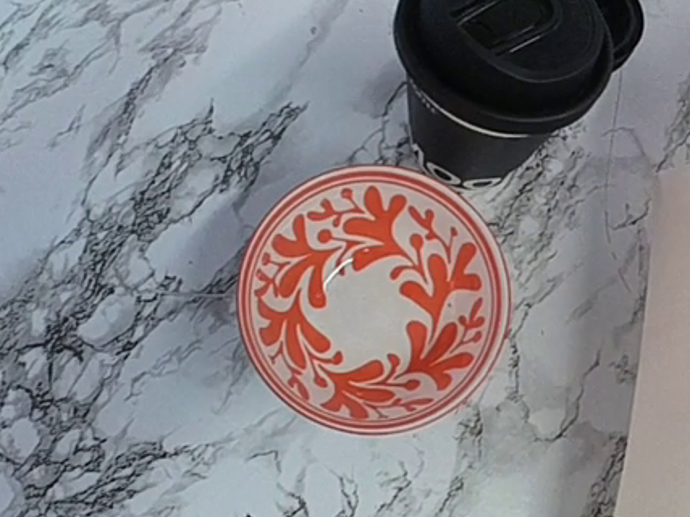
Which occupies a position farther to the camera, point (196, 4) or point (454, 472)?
point (196, 4)

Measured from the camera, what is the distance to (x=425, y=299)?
0.265m

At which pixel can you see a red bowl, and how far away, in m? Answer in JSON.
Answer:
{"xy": [374, 298], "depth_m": 0.269}

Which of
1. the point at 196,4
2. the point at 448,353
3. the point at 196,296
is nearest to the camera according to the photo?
the point at 448,353

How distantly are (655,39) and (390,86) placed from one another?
0.195m

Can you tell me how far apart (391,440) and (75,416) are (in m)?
0.177

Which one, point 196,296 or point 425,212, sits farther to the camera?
point 196,296

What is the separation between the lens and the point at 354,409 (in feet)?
0.746

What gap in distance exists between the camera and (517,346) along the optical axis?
27.3 centimetres

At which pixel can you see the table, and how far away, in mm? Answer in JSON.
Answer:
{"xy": [55, 193], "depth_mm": 307}

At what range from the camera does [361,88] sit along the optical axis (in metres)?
0.313

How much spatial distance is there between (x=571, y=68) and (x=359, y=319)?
0.499ft

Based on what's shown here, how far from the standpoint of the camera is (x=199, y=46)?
0.327m

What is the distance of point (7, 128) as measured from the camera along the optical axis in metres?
0.322

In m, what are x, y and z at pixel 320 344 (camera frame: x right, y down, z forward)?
(-0.012, 0.041, 0.260)

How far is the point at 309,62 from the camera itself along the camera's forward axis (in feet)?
1.048

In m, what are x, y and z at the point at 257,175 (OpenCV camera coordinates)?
(-0.049, -0.046, 0.303)

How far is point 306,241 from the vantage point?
0.848 feet

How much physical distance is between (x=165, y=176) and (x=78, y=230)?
2.46 inches
